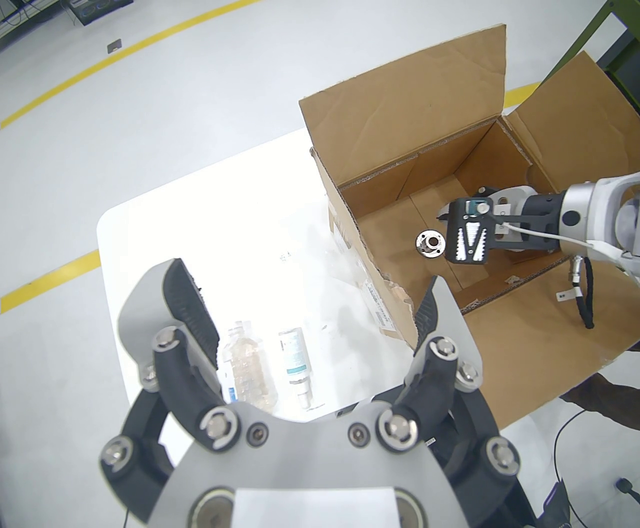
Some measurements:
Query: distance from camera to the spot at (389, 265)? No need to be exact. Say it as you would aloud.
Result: four hundred seventy-eight millimetres
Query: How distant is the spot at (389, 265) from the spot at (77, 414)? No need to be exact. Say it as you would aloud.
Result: one thousand five hundred ninety millimetres
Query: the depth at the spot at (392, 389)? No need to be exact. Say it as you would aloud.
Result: four hundred forty millimetres
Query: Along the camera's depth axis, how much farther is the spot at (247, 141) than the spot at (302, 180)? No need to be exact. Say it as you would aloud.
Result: six hundred fifty-six millimetres
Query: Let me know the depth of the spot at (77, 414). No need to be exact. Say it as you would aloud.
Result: one thousand fifty-nine millimetres
